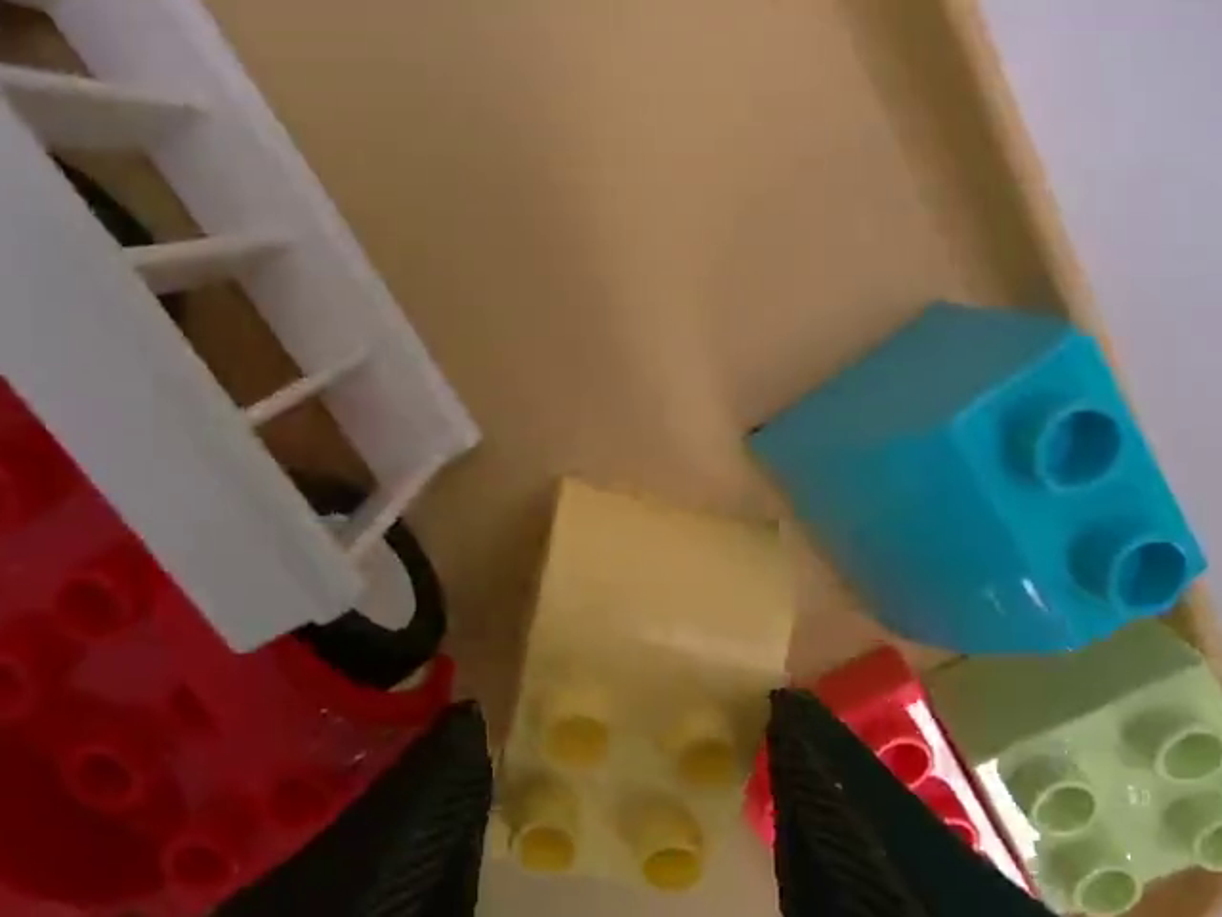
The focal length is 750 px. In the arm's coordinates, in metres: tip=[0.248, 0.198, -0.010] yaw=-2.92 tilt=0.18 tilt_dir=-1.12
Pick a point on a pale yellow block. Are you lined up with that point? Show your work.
Pale yellow block: pixel (659, 595)
Where the gripper would land: (631, 736)
Gap right in the image ≈ 0.003 m
Gap up in the image ≈ 0.020 m
Image right, in the arm's axes = (cos(yaw), sin(yaw)) = (cos(-2.92), sin(-2.92)) = (-0.976, -0.220)
Image up, in the arm's axes = (-sin(yaw), cos(yaw)) = (0.220, -0.976)
Move = gap right × image right + gap up × image up = 0.003 × (-0.976, -0.220) + 0.020 × (0.220, -0.976) = (0.001, -0.020) m
New position = tip + move = (0.248, 0.198) + (0.001, -0.020) = (0.249, 0.178) m
Distance to move = √(0.001² + (-0.020)²) = 0.02002 m
Lined up (within 0.02 m)? 0.02002 ≥ 0.02, so no
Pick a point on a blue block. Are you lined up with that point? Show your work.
Blue block: pixel (955, 480)
Where the gripper would land: (631, 736)
Gap right in the image ≈ 0.034 m
Gap up in the image ≈ 0.036 m
Image right, in the arm's axes = (cos(yaw), sin(yaw)) = (cos(-2.92), sin(-2.92)) = (-0.976, -0.220)
Image up, in the arm's axes = (-sin(yaw), cos(yaw)) = (0.220, -0.976)
Move = gap right × image right + gap up × image up = 0.034 × (-0.976, -0.220) + 0.036 × (0.220, -0.976) = (-0.025, -0.043) m
New position = tip + move = (0.248, 0.198) + (-0.025, -0.043) = (0.223, 0.155) m
Distance to move = √((-0.025)² + (-0.043)²) = 0.050 m
Lined up (within 0.02 m)? 0.050 ≥ 0.02, so no
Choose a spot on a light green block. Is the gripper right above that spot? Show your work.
Light green block: pixel (1098, 747)
Where the gripper would land: (631, 736)
Gap right in the image ≈ 0.061 m
Gap up in the image ≈ -0.005 m
Image right, in the arm's axes = (cos(yaw), sin(yaw)) = (cos(-2.92), sin(-2.92)) = (-0.976, -0.220)
Image up, in the arm's axes = (-sin(yaw), cos(yaw)) = (0.220, -0.976)
Move = gap right × image right + gap up × image up = 0.061 × (-0.976, -0.220) + (-0.005) × (0.220, -0.976) = (-0.061, -0.009) m
New position = tip + move = (0.248, 0.198) + (-0.061, -0.009) = (0.187, 0.189) m
Distance to move = √((-0.061)² + (-0.009)²) = 0.062 m
Lined up (within 0.02 m)? 0.062 ≥ 0.02, so no
